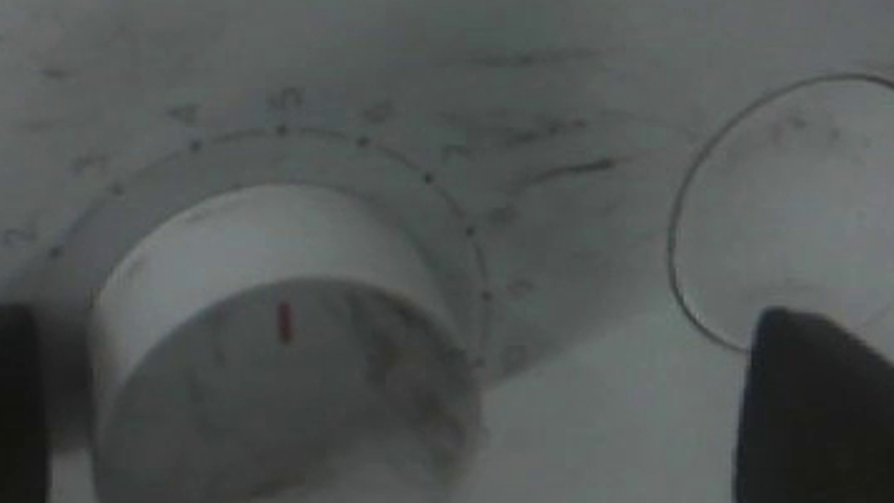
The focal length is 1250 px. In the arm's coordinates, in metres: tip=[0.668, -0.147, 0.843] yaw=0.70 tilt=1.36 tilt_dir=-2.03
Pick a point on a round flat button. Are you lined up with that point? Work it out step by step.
Round flat button: at (810, 216)
Where the gripper would land if lowered vertically: (387, 404)
Offset right in the image ≈ -0.014 m, after correcting for the viewing angle (in raw pixels, the point is right of the landing spot)
Offset up in the image ≈ -0.003 m
Image right, in the arm's axes = (cos(yaw), sin(yaw)) = (cos(0.70), sin(0.70)) = (0.765, 0.644)
Image up, in the arm's axes = (-sin(yaw), cos(yaw)) = (-0.644, 0.765)
Move = offset right × image right + offset up × image up = -0.014 × (0.765, 0.644) + (-0.003) × (-0.644, 0.765) = (-0.009, -0.011) m
New position = tip + move = (0.668, -0.147) + (-0.009, -0.011) = (0.659, -0.158) m
Length of the move = √((-0.009)² + (-0.011)²) = 0.014 m
Lined up (within 0.02 m)? 0.014 < 0.02, so yes
